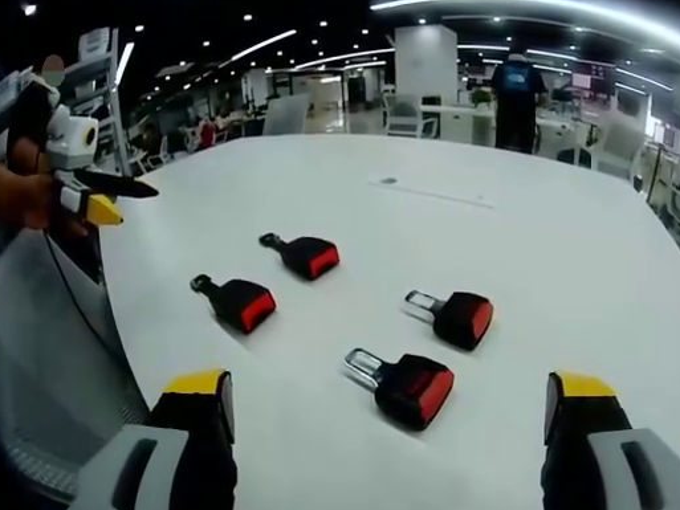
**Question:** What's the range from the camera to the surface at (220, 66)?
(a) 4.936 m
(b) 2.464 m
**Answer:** a

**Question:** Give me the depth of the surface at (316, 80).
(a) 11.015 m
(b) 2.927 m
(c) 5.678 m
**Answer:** c

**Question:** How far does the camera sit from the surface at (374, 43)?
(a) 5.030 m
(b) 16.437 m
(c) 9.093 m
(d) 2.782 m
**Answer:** a

